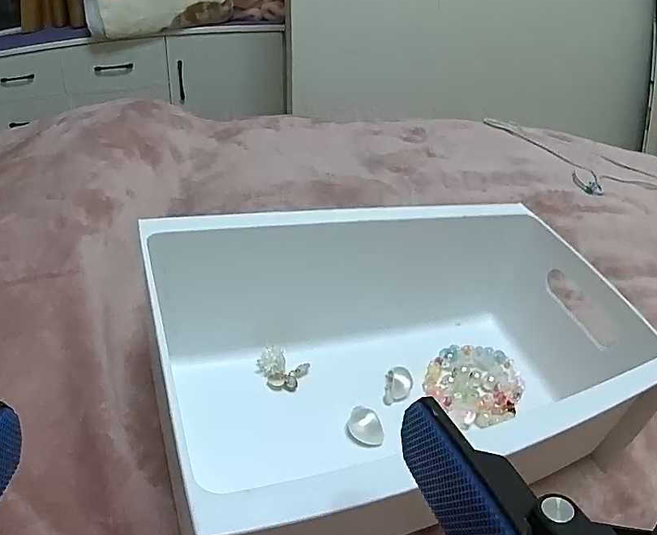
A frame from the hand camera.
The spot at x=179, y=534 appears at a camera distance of 208 millimetres.
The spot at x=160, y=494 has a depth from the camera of 223 millimetres.
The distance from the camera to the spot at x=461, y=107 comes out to 1304 millimetres.
